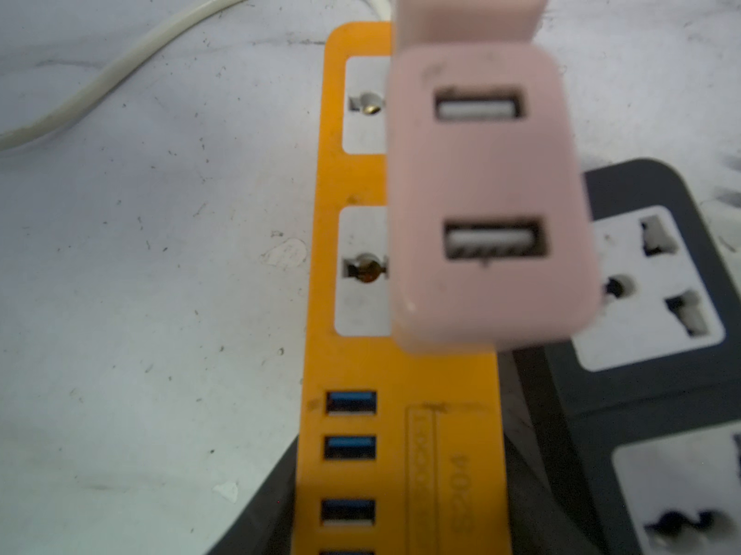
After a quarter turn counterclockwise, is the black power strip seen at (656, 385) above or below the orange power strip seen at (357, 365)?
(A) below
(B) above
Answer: B
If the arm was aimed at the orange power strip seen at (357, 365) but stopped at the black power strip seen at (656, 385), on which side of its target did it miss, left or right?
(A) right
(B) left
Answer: A
